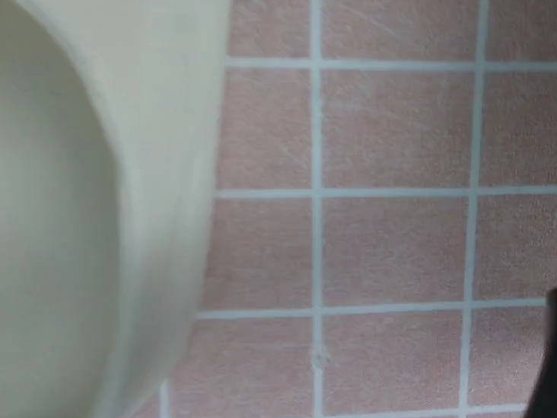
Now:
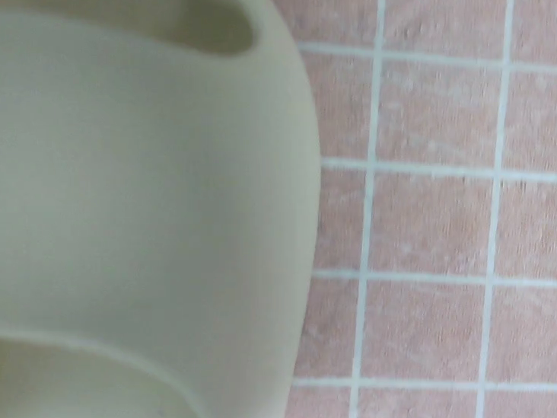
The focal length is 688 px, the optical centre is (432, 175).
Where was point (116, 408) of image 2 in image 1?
[21, 116]
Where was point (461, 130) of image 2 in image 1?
out of view
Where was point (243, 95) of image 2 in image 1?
out of view
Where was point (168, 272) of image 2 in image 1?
out of view
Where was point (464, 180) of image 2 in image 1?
out of view
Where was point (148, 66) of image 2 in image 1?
out of view
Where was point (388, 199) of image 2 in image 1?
out of view
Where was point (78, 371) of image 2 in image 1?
out of view
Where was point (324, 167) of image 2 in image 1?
out of view
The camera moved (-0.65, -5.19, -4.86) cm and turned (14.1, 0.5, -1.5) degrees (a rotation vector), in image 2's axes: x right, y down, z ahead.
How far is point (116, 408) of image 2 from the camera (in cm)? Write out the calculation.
Same point in image 1: (21, 116)
Lens distortion: small
Corrected for the turn = (21, 116) rotated by (-14.1, -0.5, 1.5) degrees = (9, 275)
Disparity in y = 275 − 408 = -133 px
Pixels from centre = 275 − 175 = 100 px
Depth = (focal length × move down − pixels from centre × move ahead) ÷ disparity = (688 × (-5.19) − 100 × (-4.86)) ÷ (-133) = (-3570.72 − (-486)) ÷ (-133) = -3084.72 ÷ (-133) = 23.2 cm
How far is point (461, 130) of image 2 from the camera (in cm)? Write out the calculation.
Same point in image 1: out of view, so can't triangulate
Depth by eye ≈ 26.6 cm
